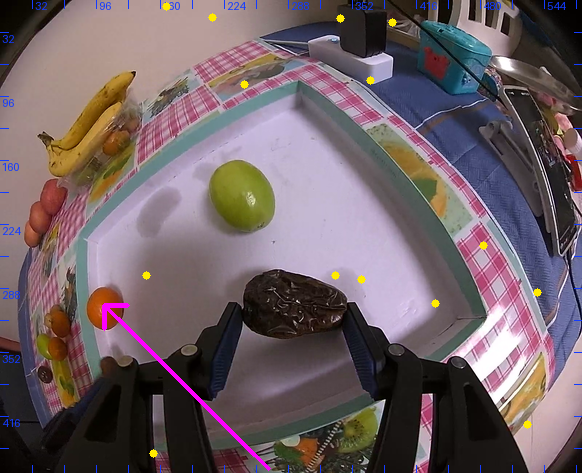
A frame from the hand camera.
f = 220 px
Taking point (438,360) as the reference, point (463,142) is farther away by five centimetres.
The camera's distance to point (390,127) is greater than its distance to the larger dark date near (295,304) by six centimetres.
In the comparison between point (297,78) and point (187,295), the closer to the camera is point (187,295).
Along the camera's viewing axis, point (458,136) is fourteen centimetres out.
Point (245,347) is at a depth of thirteen centimetres.
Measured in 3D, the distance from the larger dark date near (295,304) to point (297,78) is twenty-four centimetres.
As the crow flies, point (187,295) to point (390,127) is twenty-two centimetres.
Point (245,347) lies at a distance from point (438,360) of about twelve centimetres.
